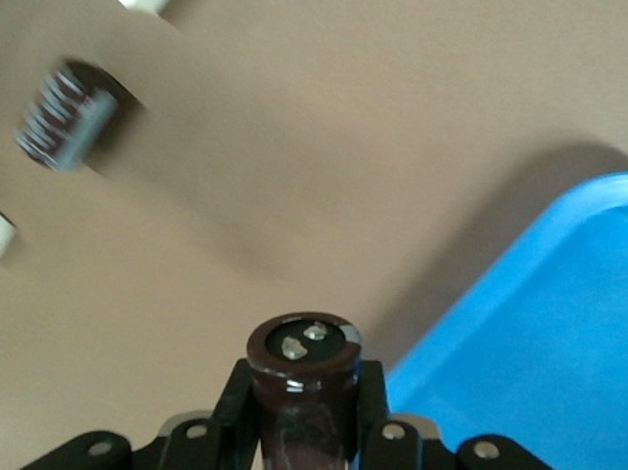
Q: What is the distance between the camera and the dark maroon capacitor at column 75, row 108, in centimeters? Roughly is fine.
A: From where the picture was taken, the dark maroon capacitor at column 75, row 108 is about 24 centimetres away.
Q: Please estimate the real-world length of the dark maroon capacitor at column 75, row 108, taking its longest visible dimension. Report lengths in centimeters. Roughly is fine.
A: The longest side of the dark maroon capacitor at column 75, row 108 is approximately 5 centimetres.
